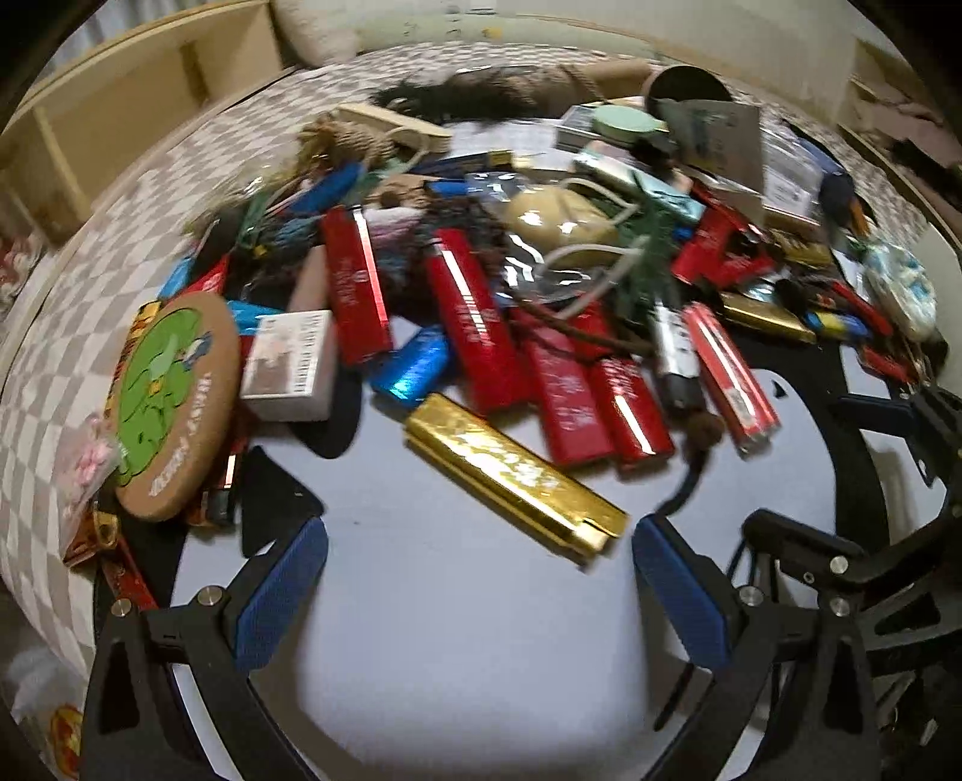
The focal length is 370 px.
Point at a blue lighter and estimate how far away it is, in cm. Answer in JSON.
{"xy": [412, 367], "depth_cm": 13.3}
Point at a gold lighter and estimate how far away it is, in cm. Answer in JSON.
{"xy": [511, 475], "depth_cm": 11.3}
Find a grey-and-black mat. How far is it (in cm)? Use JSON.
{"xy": [457, 631], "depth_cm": 9.7}
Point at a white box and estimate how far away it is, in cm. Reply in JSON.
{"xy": [292, 367], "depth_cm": 11.9}
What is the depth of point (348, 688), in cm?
8.5
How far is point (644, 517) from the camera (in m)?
0.10
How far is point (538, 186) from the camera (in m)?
0.17
